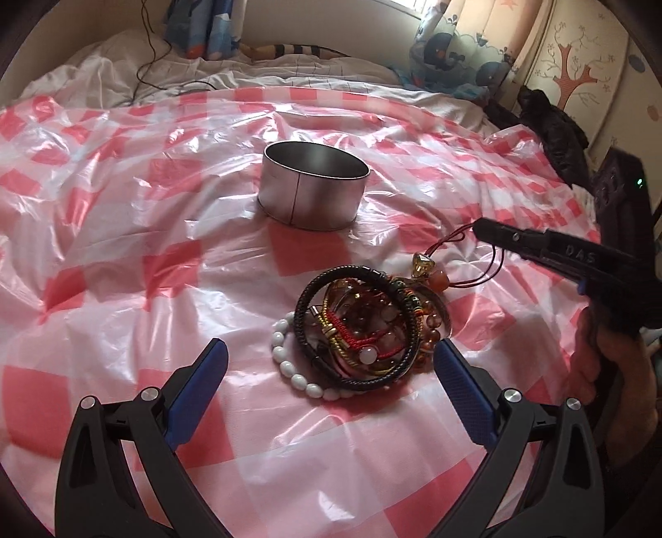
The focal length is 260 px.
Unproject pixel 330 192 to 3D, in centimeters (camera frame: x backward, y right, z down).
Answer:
(-19.3, 0.1, -6.1)

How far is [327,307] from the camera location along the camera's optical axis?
0.509ft

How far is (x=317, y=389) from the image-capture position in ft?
0.437

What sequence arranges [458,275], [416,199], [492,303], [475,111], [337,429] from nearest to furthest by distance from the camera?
1. [337,429]
2. [492,303]
3. [458,275]
4. [416,199]
5. [475,111]

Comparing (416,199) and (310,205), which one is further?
(416,199)

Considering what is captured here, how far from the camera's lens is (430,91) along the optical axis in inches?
32.68

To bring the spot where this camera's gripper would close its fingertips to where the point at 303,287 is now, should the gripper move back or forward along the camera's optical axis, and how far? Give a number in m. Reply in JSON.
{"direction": "forward", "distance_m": 0.048}

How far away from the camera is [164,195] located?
18.6 centimetres

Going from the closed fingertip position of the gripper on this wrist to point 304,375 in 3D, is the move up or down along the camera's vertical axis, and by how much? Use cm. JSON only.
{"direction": "down", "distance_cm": 2.7}

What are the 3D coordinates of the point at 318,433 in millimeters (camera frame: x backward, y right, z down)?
(-116, -6, 87)

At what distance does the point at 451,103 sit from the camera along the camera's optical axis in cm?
71.4

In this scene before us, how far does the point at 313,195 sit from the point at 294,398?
0.144 meters

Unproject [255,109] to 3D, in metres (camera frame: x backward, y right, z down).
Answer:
(-0.356, -0.124, -0.272)

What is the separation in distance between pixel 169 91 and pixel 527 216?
80.6cm

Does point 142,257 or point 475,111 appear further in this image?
point 475,111

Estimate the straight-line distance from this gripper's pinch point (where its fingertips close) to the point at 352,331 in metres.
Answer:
0.030

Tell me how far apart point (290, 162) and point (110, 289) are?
0.675ft

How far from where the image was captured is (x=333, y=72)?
66.0 centimetres

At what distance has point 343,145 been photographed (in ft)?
1.141

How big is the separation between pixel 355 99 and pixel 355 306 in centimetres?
50.6

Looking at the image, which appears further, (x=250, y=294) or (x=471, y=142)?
(x=471, y=142)

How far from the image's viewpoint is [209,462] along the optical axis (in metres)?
0.086

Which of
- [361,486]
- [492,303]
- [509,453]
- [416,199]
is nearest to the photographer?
[509,453]

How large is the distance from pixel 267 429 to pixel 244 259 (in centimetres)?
11.6

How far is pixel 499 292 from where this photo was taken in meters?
0.206

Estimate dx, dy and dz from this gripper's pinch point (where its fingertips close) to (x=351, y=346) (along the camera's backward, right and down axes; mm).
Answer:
(-13, 14, 10)

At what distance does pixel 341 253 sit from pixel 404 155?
11.32 inches
